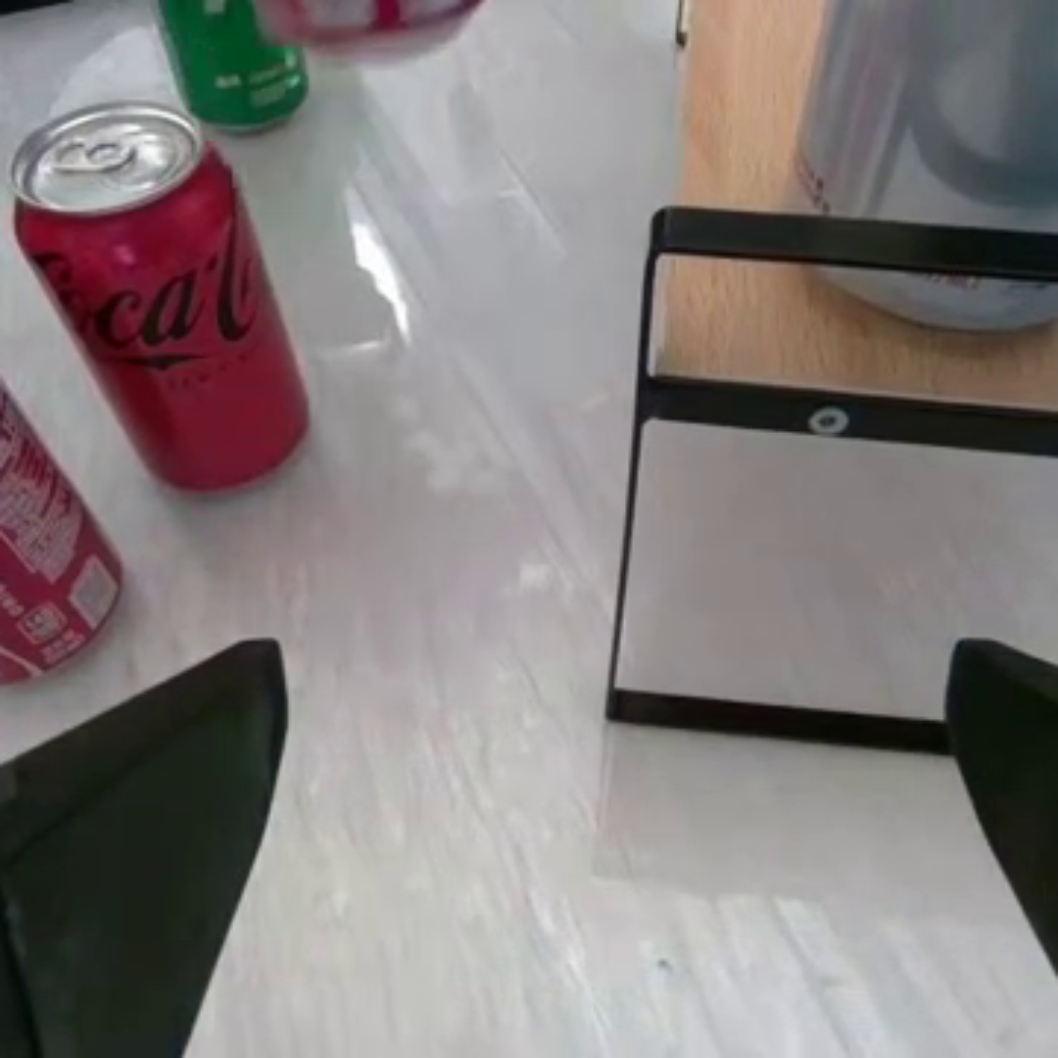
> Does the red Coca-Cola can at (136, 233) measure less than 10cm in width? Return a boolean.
true
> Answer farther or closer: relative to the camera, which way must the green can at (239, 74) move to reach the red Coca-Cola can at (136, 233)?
closer
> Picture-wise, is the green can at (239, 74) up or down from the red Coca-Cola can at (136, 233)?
up
